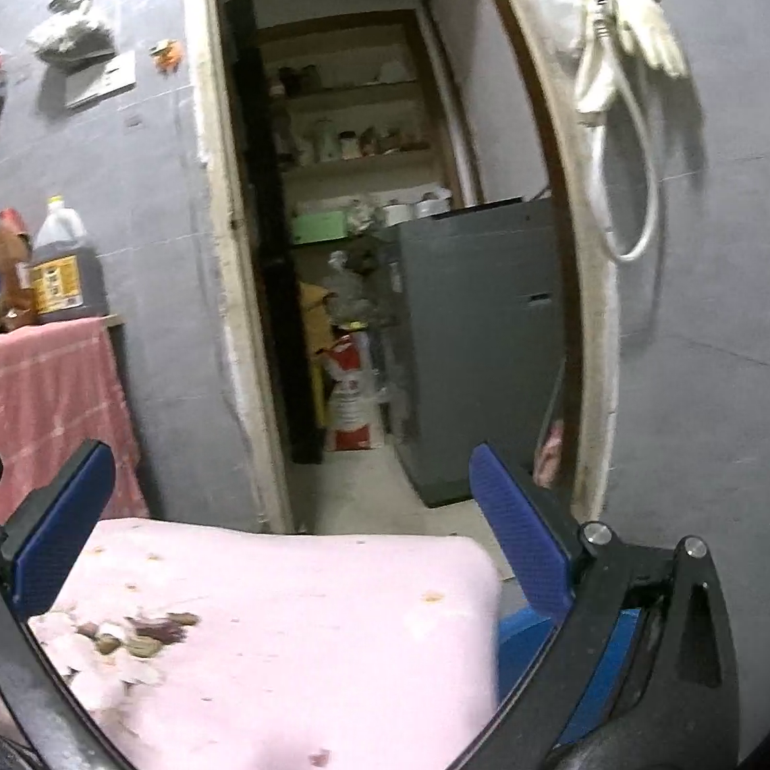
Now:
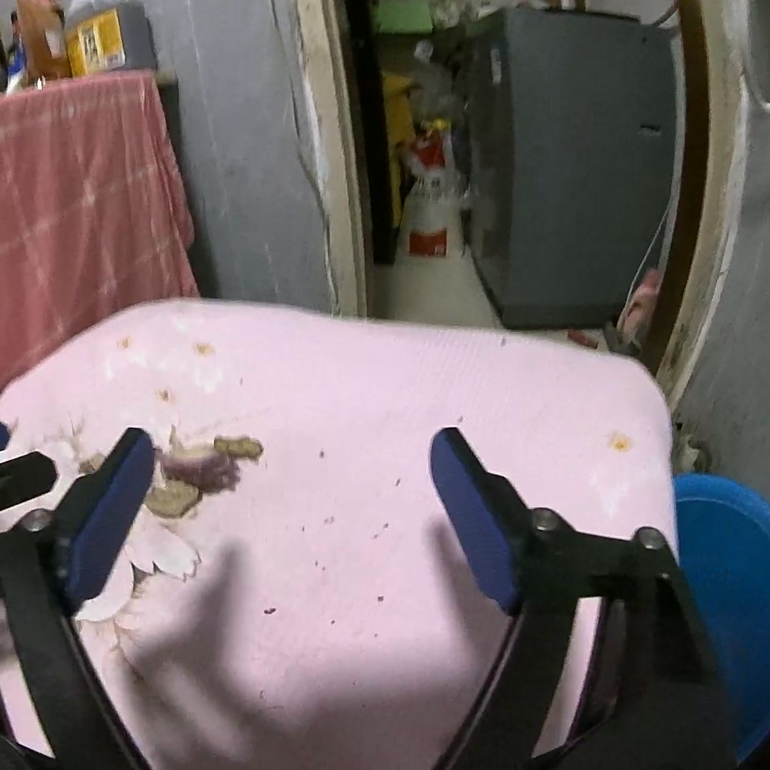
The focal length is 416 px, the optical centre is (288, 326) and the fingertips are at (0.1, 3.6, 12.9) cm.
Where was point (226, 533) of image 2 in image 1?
[179, 663]
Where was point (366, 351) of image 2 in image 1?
[268, 558]
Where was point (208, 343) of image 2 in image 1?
[158, 554]
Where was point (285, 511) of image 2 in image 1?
[214, 651]
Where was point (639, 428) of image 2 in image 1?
[452, 585]
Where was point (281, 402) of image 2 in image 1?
[210, 591]
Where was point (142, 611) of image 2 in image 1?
[132, 702]
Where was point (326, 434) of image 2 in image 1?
[239, 608]
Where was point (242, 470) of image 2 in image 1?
[186, 631]
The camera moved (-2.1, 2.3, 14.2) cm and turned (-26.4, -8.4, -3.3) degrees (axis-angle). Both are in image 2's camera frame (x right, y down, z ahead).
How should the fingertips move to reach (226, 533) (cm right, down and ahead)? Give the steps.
Same point in image 1: (179, 663)
Lens distortion: too large to triangulate
Depth by eye: about 16.1 cm
Right of the camera: about -2.7 cm
Down from the camera: about 8.9 cm
Offset = (right, down, depth) - fingertips = (-2.7, 8.9, 16.1) - (0.1, 3.6, 12.9) = (-2.8, 5.3, 3.2) cm
Would the fingertips close on that exact spot? no
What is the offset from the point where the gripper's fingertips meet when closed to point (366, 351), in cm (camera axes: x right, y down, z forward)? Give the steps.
Same point in image 1: (268, 558)
Lens distortion: too large to triangulate
Depth by eye: about 25.9 cm
Right of the camera = (x - centre x) * depth / focal length = (366 - 288) * 25.9 / 416 = 4.9 cm
Down from the camera = (y - centre y) * depth / focal length = (351 - 326) * 25.9 / 416 = 1.6 cm
Offset = (right, down, depth) - fingertips = (4.9, 1.6, 25.9) - (0.1, 3.6, 12.9) = (4.8, -2.0, 13.0) cm
Would the fingertips close on that exact spot? no
